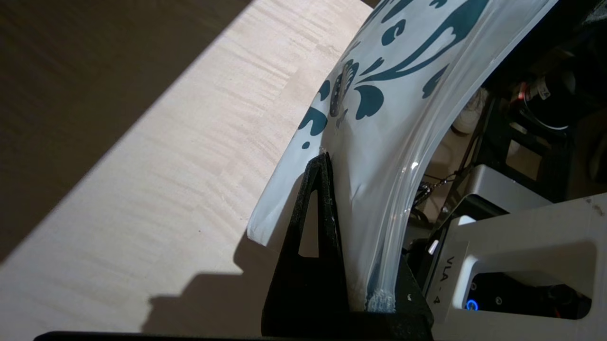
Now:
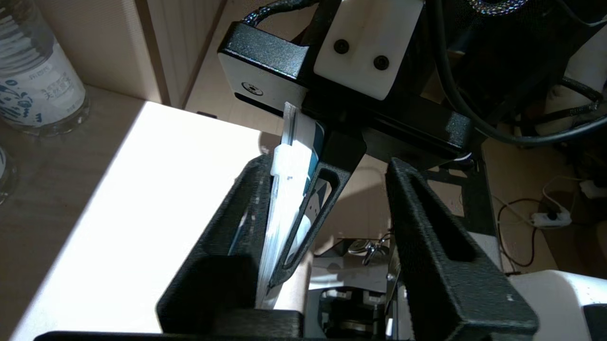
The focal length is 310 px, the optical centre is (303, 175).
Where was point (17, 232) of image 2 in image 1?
[179, 19]
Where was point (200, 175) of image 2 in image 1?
[329, 33]
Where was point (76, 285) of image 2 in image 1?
[215, 75]
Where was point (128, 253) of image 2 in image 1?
[258, 69]
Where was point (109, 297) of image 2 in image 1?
[238, 94]
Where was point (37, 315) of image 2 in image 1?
[184, 84]
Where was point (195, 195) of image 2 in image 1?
[321, 47]
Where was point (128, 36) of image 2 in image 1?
out of view
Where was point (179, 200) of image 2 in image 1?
[307, 45]
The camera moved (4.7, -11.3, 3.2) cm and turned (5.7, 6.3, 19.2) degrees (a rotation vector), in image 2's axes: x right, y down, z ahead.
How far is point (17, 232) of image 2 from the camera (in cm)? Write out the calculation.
Match in image 1: (179, 19)
Lens distortion: small
Without the rotation = (179, 19) rotated by (-5.7, -6.3, -19.2) degrees = (102, 103)
Shift in y = 103 - 232 = -129 px
Pixels from centre = 103 - 175 = -72 px
Depth = (focal length · move down - pixels from centre · move ahead) / shift = (310 · (-11.3) - (-72) · 3.2) / (-129) = (-3503 - (-230.4)) / (-129) = -3272.6 / (-129) = 25.4 cm
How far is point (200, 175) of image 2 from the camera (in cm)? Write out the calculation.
Match in image 1: (329, 33)
Lens distortion: small
Without the rotation = (329, 33) rotated by (-5.7, -6.3, -19.2) degrees = (254, 73)
Shift in y = 73 - 175 = -102 px
Pixels from centre = 73 - 175 = -102 px
Depth = (focal length · move down - pixels from centre · move ahead) / shift = (310 · (-11.3) - (-102) · 3.2) / (-102) = (-3503 - (-326.4)) / (-102) = -3176.6 / (-102) = 31.1 cm
